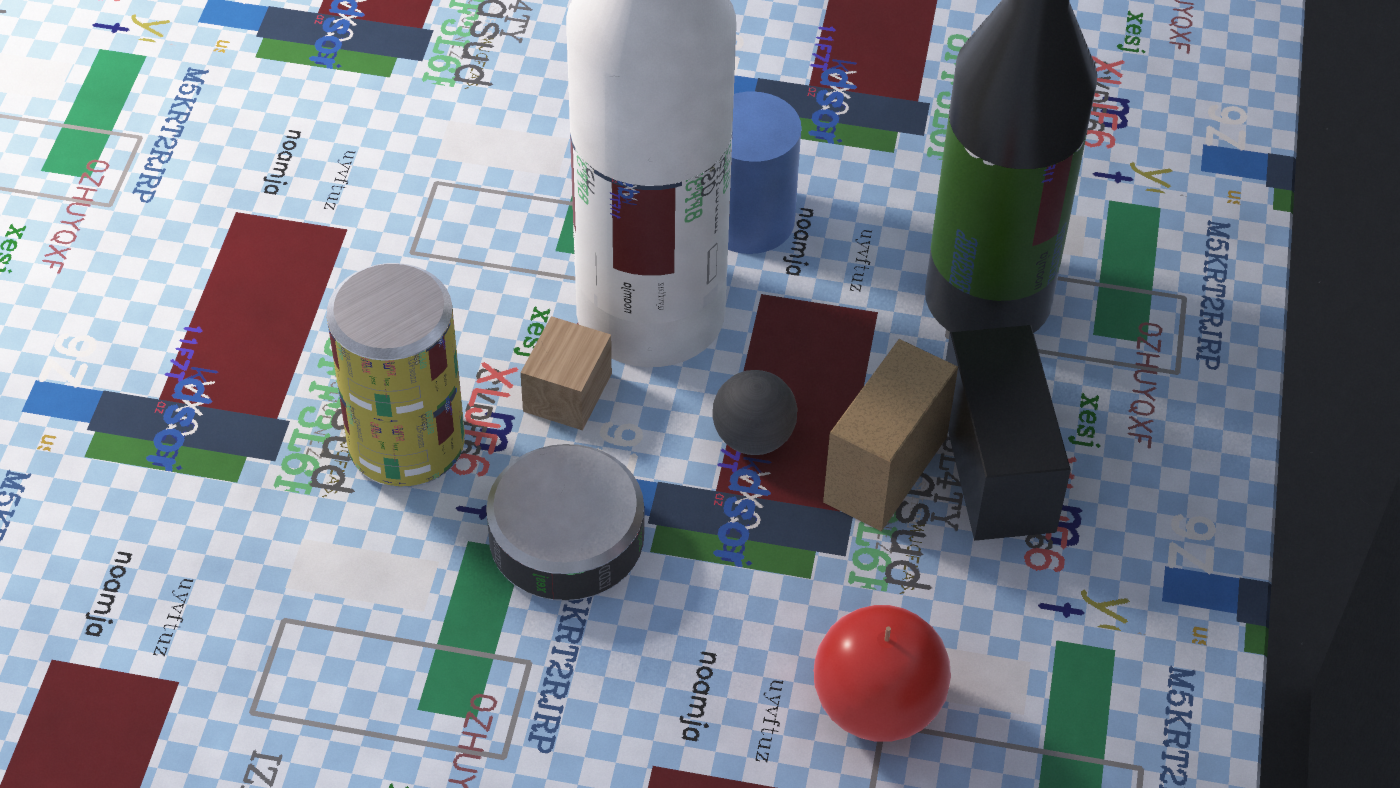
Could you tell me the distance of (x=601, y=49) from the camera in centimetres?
125.4

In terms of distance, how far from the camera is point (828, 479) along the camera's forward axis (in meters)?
1.360

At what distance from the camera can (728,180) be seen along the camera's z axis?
135.9cm

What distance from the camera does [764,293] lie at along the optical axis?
1.472 m

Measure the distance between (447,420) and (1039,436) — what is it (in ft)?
1.054

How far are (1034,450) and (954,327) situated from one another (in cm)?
14.4

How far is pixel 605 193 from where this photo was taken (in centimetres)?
132.9

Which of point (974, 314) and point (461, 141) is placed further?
point (461, 141)

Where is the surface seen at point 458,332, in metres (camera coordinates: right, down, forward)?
(-0.141, -0.036, 1.450)

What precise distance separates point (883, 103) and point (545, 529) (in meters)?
0.408

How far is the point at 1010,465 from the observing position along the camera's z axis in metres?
1.322

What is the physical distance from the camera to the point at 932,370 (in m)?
1.354

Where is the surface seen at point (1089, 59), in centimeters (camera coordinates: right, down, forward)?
(20.7, -17.7, 131.4)

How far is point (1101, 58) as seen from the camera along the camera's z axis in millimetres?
1599

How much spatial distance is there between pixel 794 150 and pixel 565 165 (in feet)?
0.548

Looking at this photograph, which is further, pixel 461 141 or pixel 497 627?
pixel 461 141

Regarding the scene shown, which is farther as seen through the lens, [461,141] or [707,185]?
[461,141]
